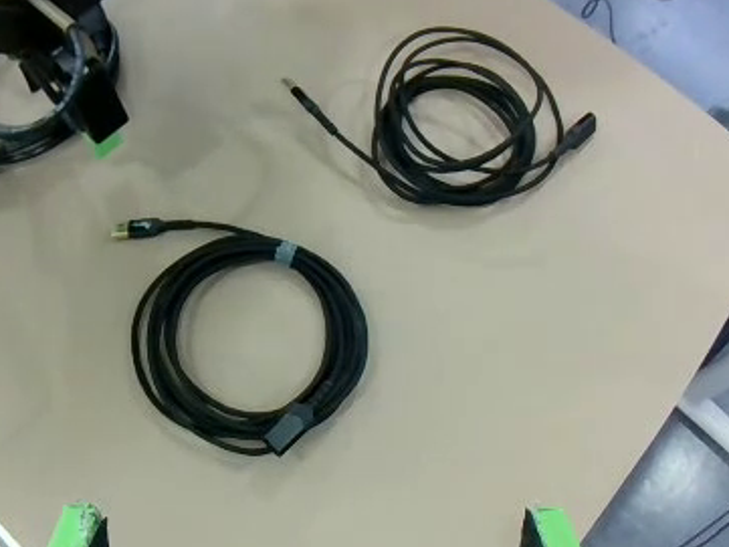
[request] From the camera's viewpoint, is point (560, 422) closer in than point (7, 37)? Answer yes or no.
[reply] no
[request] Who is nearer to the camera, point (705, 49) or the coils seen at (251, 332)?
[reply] the coils seen at (251, 332)
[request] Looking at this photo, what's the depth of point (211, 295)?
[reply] 47.9 centimetres
